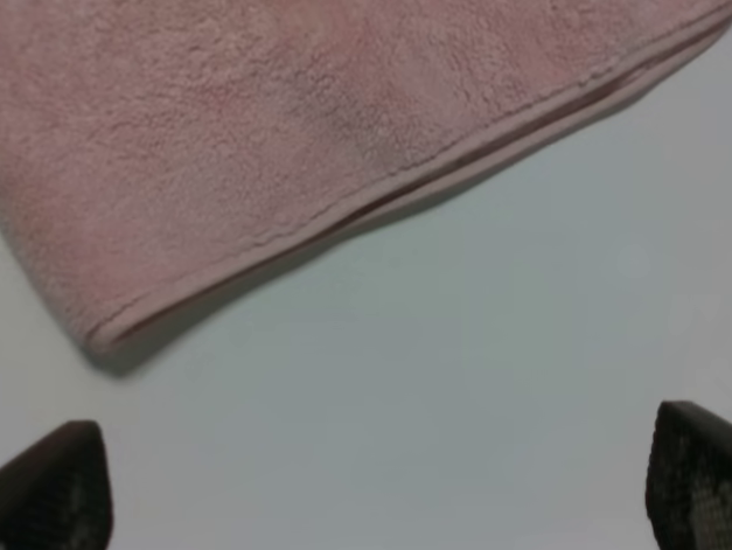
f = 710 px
### Depth of point [425, 27] from the viewer? Roughly is fine. Spell it out.
twenty-six centimetres

### Depth of point [50, 231] from the viewer? Roughly is fine. Spell it out.
twenty-three centimetres

### Depth of point [209, 158] from the viewer? Roughly is fine. Spell it out.
twenty-five centimetres

### Depth of point [396, 37] from the viewer? Roughly is fine. Spell it out.
twenty-six centimetres

### Depth of point [434, 245] from the viewer? Roughly is fine. Spell it out.
twenty-eight centimetres

### Depth of point [211, 444] from the viewer? Roughly is fine. Spell it out.
twenty-six centimetres

### Quick one: depth of point [424, 501]? Roughly is fine. Spell it out.
twenty-eight centimetres

### From point [425, 27], how far is point [209, 158]? Roughly is fine. Spell it out.
nine centimetres

